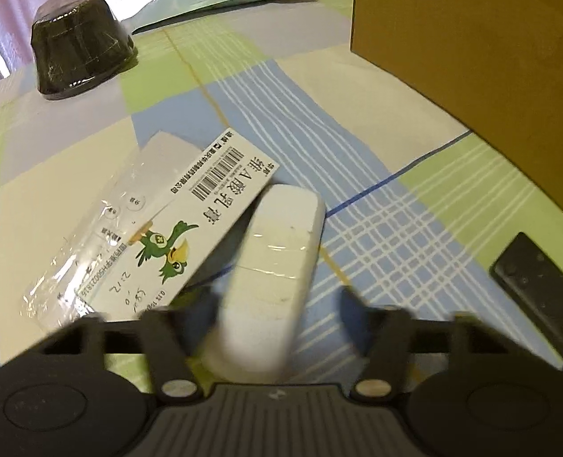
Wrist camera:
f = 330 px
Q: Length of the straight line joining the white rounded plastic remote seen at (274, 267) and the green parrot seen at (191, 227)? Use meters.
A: 0.045
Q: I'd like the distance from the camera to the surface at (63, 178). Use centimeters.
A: 21.7
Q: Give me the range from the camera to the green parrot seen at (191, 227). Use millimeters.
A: 158
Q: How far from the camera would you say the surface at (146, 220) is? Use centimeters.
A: 15.2
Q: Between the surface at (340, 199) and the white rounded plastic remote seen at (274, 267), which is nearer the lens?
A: white rounded plastic remote seen at (274, 267)
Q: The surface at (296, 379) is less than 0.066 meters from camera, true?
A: Nope
